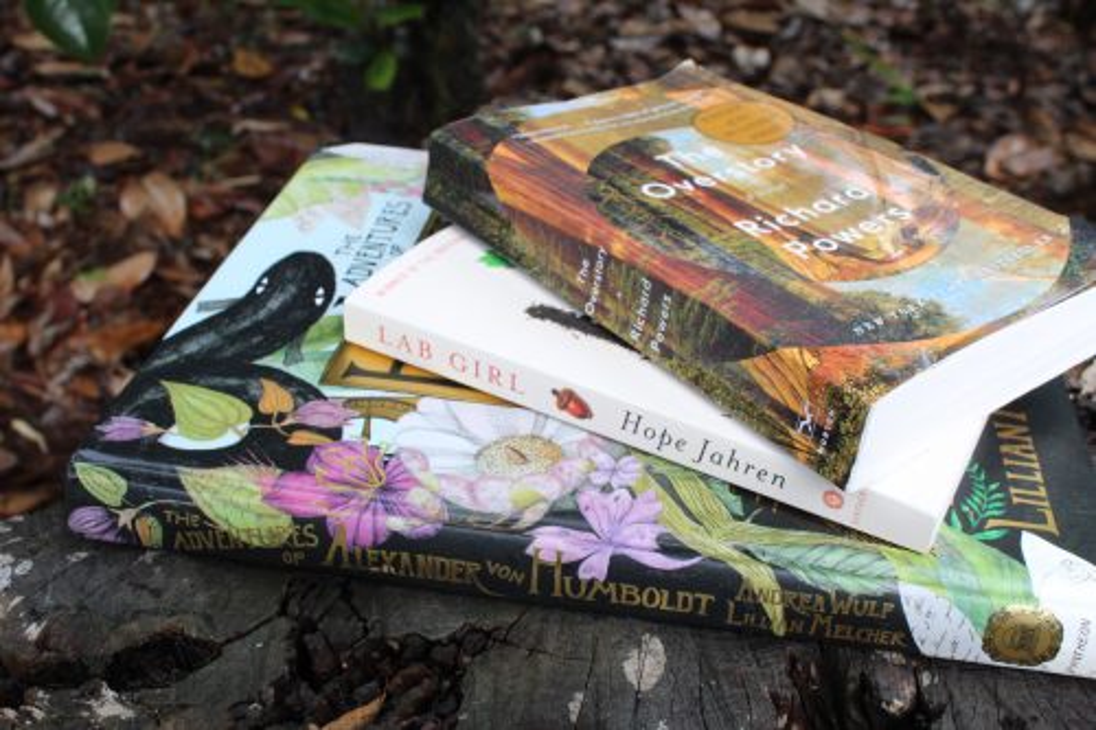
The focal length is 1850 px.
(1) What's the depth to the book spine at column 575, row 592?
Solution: 0.540 metres
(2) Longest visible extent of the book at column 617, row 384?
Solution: 0.191 metres
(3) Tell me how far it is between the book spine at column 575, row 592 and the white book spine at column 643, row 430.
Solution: 0.053 metres
